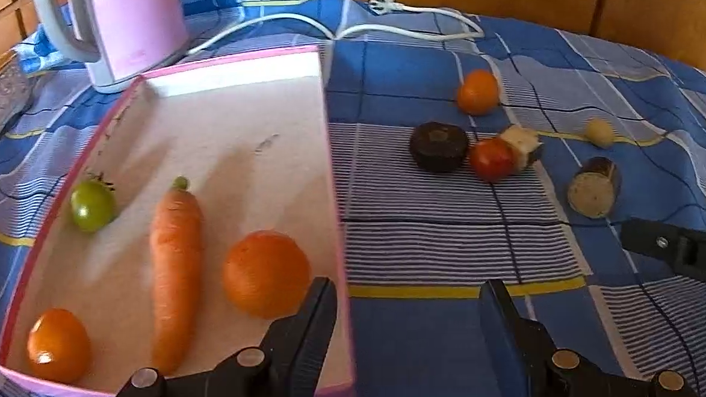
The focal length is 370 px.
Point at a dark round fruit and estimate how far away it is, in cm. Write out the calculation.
Pixel: (437, 146)
Edges: (410, 141), (466, 153)
Size in pixels = sqrt((466 - 410)^2 + (153 - 141)^2) = 57 px
Actual size: about 3.8 cm
Distance from the camera = focal length * actual size / size in pixels = 370 * 3.8 / 57 = 24.7 cm
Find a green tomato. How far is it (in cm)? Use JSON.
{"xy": [93, 200], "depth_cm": 16.5}
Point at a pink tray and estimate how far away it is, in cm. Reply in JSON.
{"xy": [240, 124], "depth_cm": 26.5}
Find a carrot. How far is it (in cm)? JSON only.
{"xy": [173, 238], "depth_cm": 15.1}
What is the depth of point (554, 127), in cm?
31.1
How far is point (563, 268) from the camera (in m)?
0.19
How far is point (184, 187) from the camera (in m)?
0.18
